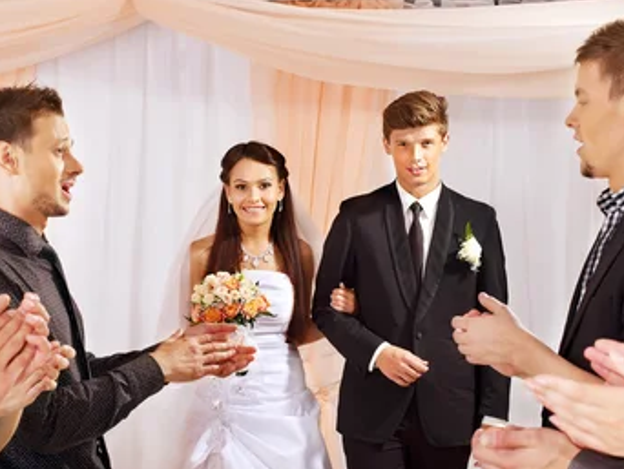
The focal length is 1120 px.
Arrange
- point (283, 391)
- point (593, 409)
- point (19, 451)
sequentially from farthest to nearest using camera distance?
point (283, 391)
point (19, 451)
point (593, 409)

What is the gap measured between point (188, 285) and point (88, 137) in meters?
0.72

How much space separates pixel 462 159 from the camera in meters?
4.43

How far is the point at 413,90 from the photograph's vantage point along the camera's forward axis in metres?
4.28

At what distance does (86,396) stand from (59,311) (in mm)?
243

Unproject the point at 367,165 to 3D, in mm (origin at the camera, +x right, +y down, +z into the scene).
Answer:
(215, -269, 4377)

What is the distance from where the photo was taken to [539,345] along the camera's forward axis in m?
2.73

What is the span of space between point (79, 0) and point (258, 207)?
3.31 ft

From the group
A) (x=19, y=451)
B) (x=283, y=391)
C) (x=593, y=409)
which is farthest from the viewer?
(x=283, y=391)

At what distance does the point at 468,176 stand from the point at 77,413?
2.14m

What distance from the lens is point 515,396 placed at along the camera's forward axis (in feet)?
14.6

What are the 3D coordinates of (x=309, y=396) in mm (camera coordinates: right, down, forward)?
(-11, 603, 4197)

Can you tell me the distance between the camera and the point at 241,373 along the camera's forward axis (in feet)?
13.3

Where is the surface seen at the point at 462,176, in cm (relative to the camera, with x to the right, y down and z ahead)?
(59, -23, 442)

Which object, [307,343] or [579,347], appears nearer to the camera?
[579,347]

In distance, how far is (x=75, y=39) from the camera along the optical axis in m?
4.21

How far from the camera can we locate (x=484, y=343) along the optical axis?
9.14ft

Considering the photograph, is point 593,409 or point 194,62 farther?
point 194,62

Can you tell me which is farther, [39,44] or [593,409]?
[39,44]

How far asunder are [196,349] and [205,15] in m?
1.44

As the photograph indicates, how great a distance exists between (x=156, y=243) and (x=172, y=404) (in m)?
0.63

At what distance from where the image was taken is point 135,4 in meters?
4.15

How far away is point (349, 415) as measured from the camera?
411 cm
